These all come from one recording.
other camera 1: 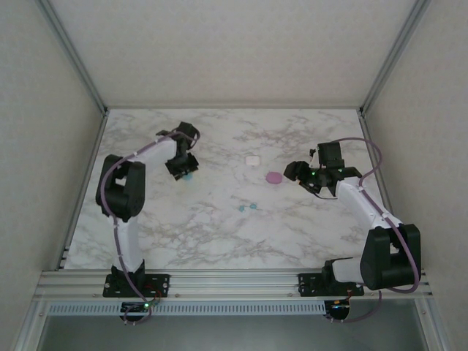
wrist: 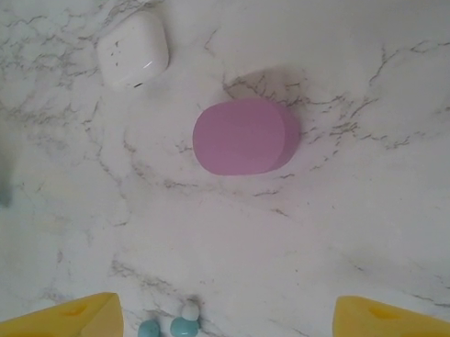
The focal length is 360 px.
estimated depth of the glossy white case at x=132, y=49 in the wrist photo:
0.24 metres.
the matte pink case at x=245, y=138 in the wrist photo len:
0.06 metres.
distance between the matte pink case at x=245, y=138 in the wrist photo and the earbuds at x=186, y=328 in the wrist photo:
0.14 metres.
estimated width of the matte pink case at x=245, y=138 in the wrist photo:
0.04 metres.
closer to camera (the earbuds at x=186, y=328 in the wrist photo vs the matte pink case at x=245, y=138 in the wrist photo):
The matte pink case.
